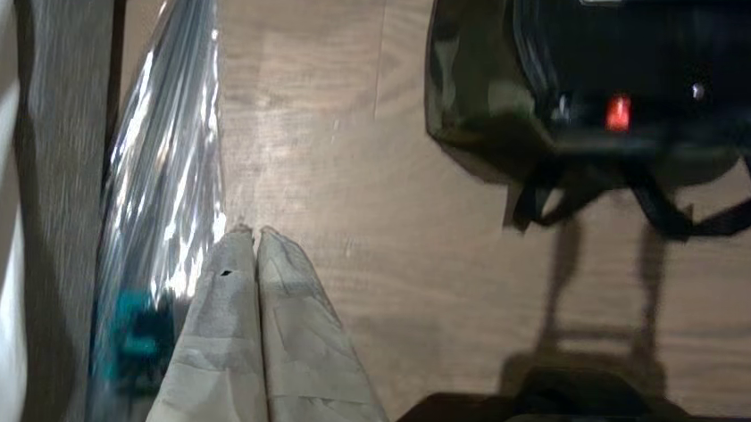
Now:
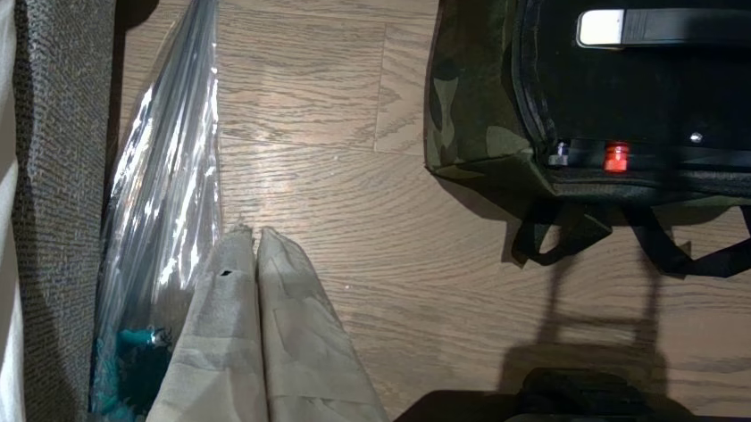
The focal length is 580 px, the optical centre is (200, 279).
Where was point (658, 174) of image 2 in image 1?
[660, 130]
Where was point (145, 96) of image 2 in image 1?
[145, 61]
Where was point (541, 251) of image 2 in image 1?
[543, 215]
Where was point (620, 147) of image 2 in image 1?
[622, 100]
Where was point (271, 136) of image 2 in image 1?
[272, 102]
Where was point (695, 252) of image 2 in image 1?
[696, 216]
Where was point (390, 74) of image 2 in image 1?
[391, 39]
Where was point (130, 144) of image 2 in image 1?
[130, 110]
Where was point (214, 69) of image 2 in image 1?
[215, 33]
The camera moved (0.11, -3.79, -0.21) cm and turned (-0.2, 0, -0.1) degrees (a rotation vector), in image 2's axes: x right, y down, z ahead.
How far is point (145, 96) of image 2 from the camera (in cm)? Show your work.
Same point in image 1: (145, 61)
Lens distortion: small
Corrected for the turn = (145, 61) rotated by (0.2, 0, 0.1) degrees = (145, 59)
Disparity in y = 59 - 96 = -37 px
Pixels from centre = 59 - 279 = -220 px
Depth = (focal length * move down - pixels from centre * move ahead) / disparity = (580 * (-3.79) - (-220) * (-0.21)) / (-37) = (-2198.2 - 46.2) / (-37) = -2244.4 / (-37) = 60.7 cm
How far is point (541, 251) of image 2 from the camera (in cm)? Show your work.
Same point in image 1: (543, 215)
Lens distortion: small
Corrected for the turn = (543, 215) rotated by (0.2, 0, 0.1) degrees = (543, 214)
Disparity in y = 214 - 251 = -37 px
Pixels from centre = 214 - 279 = -65 px
Depth = (focal length * move down - pixels from centre * move ahead) / disparity = (580 * (-3.79) - (-65) * (-0.21)) / (-37) = (-2198.2 - 13.65) / (-37) = -2211.85 / (-37) = 59.8 cm
